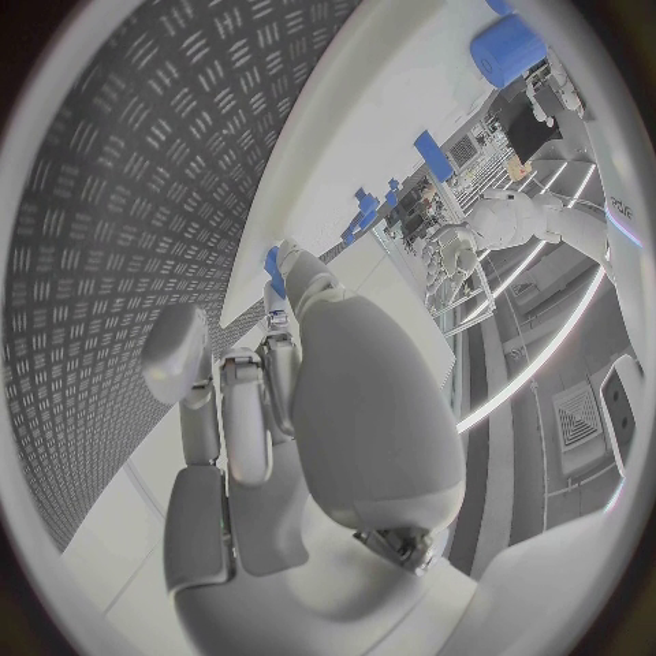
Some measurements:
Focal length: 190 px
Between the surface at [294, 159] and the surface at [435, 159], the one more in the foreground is the surface at [294, 159].
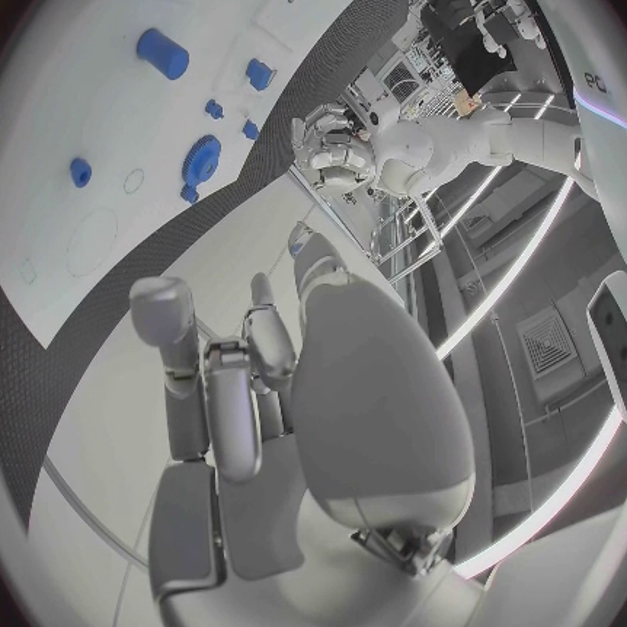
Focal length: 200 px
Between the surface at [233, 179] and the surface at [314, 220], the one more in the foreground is the surface at [233, 179].
